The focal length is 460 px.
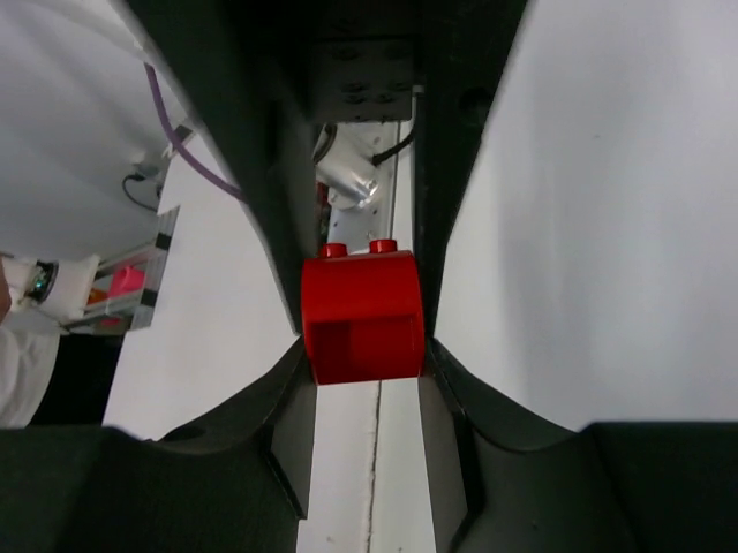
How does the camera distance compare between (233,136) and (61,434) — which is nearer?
(61,434)

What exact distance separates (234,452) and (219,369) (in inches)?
22.98

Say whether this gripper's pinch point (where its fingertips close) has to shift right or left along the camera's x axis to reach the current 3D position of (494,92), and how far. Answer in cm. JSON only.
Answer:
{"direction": "right", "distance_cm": 2.9}

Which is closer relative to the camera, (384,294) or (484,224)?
(384,294)

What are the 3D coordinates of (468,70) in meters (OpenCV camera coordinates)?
(0.020, -0.046, 0.099)

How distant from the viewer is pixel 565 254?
1.177ft

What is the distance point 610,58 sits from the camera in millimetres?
387

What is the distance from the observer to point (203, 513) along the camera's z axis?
5.3cm

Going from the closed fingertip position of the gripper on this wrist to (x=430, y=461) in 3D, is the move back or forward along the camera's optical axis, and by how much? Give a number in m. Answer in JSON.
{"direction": "back", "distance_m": 0.031}

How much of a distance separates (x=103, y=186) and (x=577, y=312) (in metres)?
1.387

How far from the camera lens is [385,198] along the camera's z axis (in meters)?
0.499

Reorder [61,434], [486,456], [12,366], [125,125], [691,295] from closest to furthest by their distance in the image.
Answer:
[61,434], [486,456], [691,295], [12,366], [125,125]

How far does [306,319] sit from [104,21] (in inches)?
13.41

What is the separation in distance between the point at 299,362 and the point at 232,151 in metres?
0.057

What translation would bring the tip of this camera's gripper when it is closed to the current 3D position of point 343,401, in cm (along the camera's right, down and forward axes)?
(-3.1, 9.7, 30.3)

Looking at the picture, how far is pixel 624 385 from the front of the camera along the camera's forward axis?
30.4 centimetres

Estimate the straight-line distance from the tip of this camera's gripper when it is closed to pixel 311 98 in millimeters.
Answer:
85

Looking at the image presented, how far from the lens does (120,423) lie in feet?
2.417

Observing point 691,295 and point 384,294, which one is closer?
point 384,294

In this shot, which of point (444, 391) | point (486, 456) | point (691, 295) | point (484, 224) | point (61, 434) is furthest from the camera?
point (484, 224)

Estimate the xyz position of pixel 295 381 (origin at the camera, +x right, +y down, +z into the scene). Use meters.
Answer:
(-0.019, 0.023, 0.103)

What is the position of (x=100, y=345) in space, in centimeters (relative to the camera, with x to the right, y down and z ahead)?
(-60.4, 13.8, 98.3)

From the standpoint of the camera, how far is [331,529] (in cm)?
41.3

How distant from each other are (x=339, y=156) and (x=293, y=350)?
0.377 metres

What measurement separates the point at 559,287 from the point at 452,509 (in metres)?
0.297

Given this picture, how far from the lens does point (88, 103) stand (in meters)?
1.025

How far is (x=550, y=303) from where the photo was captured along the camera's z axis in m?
0.354
